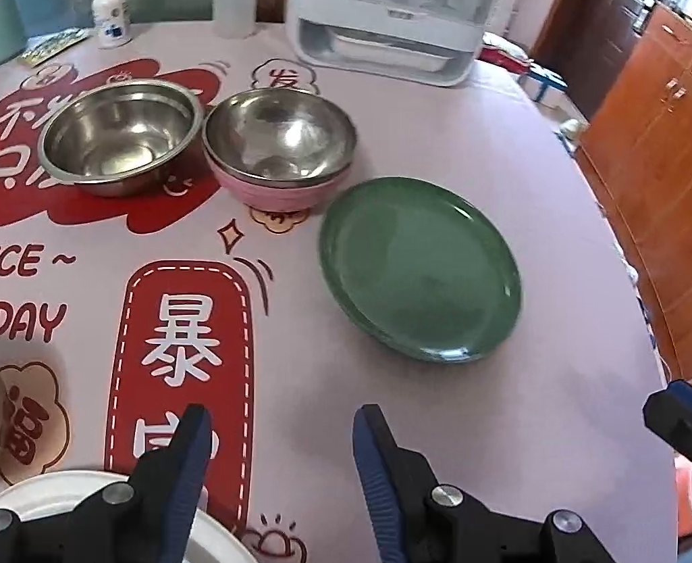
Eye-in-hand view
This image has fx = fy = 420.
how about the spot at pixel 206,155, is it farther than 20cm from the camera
Yes.
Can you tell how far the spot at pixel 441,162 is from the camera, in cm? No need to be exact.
44cm.
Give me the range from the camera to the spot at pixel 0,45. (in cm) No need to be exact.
40cm.
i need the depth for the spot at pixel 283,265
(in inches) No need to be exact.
13in.
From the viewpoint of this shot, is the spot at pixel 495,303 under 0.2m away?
No.
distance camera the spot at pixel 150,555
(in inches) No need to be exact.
2in.
